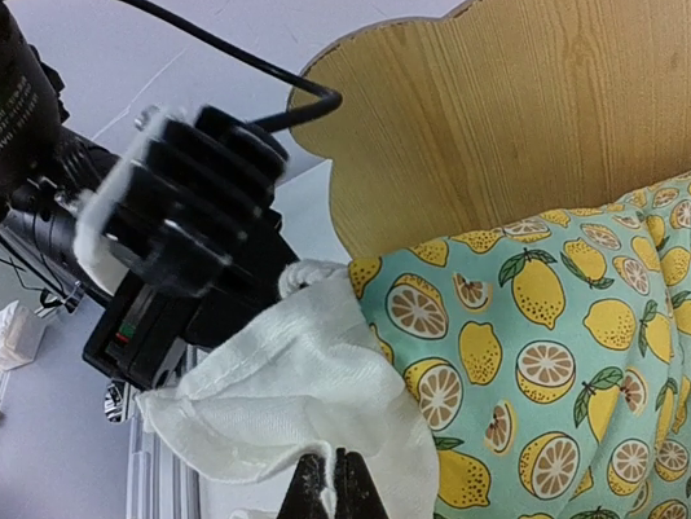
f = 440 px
What's the camera's distance to pixel (14, 44), in centimetres? Format: JSON -> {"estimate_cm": 10.2}
What's the camera's distance to pixel (484, 123), in centimetres? Format: JSON -> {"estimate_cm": 23.7}
What's the camera's distance to pixel (360, 306), in centimetres? Format: JSON -> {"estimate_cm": 13.4}
